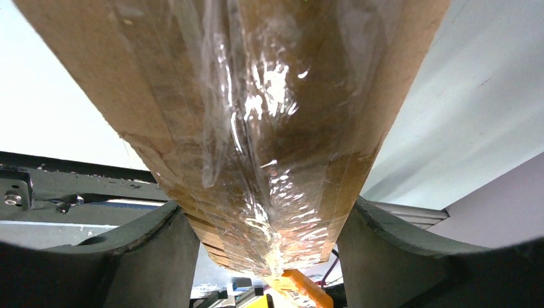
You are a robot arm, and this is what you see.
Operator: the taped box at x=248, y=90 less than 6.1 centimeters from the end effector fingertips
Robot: No.
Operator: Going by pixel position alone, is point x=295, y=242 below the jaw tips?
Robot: Yes.
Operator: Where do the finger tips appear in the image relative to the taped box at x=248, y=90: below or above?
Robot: Below.
